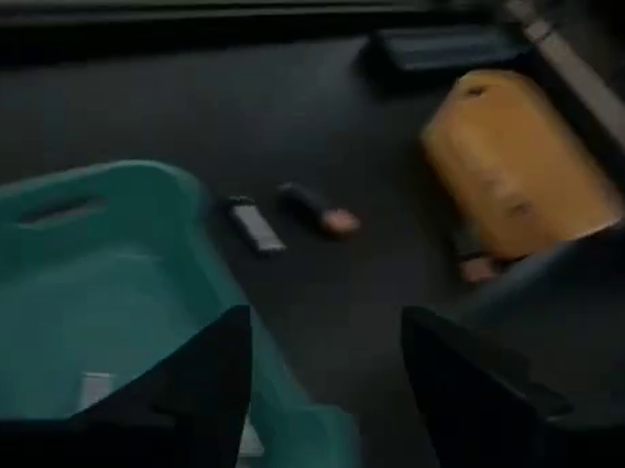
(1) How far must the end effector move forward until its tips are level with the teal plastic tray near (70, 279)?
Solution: approx. 3.7 in
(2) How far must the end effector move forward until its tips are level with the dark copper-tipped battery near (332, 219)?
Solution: approx. 7.1 in
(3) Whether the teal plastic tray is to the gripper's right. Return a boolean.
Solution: false
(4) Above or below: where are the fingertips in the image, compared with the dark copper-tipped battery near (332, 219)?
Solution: below
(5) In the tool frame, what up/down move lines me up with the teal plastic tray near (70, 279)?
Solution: down: 1.2 in
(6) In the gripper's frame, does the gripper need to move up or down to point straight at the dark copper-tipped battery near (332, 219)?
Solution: down
